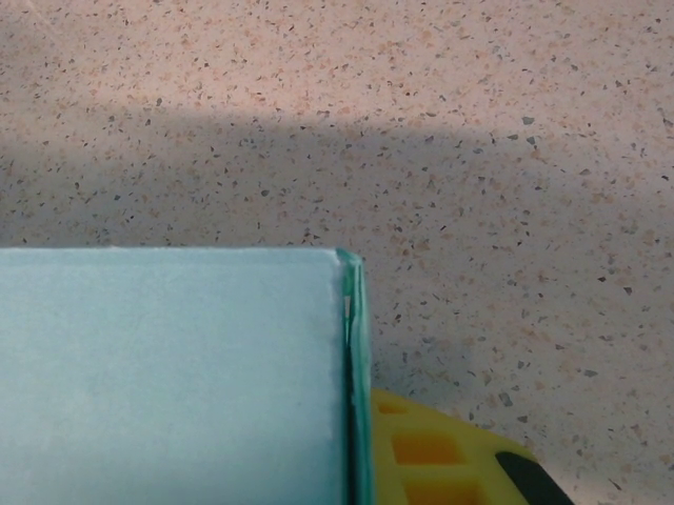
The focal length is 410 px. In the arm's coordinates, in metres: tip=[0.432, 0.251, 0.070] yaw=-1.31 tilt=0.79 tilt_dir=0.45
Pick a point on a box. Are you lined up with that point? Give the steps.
Box: pixel (172, 376)
Going straight down, the gripper lands at: (344, 409)
Error right in the image: about -0.015 m
Error up in the image: about 0.006 m
Image right, in the arm's axes = (cos(yaw), sin(yaw)) = (cos(-1.31), sin(-1.31)) = (0.258, -0.966)
Image up, in the arm's axes = (-sin(yaw), cos(yaw)) = (0.966, 0.258)
Move = error right * image right + error up * image up = -0.015 * (0.258, -0.966) + 0.006 * (0.966, 0.258) = (0.002, 0.016) m
New position = tip + move = (0.432, 0.251) + (0.002, 0.016) = (0.434, 0.267) m
Distance to move = sqrt(0.002^2 + 0.016^2) = 0.016 m
Lined up (within 0.02 m)? 0.016 < 0.02, so yes
